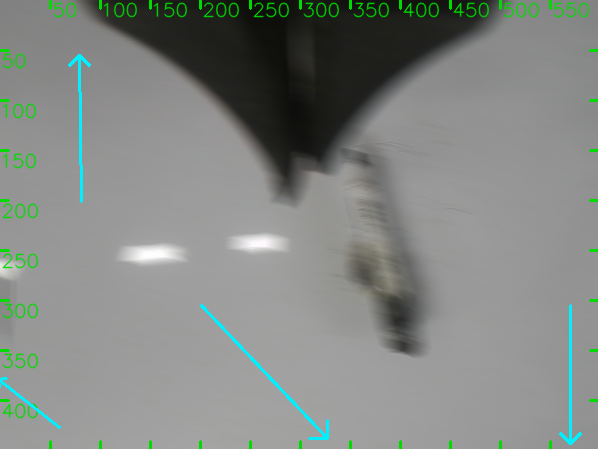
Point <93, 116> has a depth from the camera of 316 mm.
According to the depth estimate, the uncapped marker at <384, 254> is 298 mm from the camera.
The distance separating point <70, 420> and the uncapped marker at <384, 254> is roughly 255 mm.
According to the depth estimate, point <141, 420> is 336 mm from the camera.
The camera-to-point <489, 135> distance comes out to 314 mm.
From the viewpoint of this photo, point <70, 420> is 336 mm away.
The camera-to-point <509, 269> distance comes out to 324 mm.
